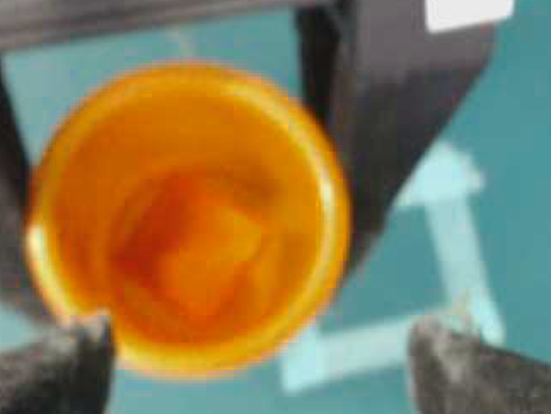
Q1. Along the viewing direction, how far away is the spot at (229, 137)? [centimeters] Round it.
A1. 20 centimeters

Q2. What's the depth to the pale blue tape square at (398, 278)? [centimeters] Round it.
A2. 30 centimeters

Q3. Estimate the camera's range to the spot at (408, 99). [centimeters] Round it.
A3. 18 centimeters

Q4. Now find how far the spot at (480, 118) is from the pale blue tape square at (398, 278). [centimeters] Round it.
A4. 5 centimeters

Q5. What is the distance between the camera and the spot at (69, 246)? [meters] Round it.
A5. 0.19 meters

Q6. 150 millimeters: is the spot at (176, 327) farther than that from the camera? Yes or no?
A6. yes

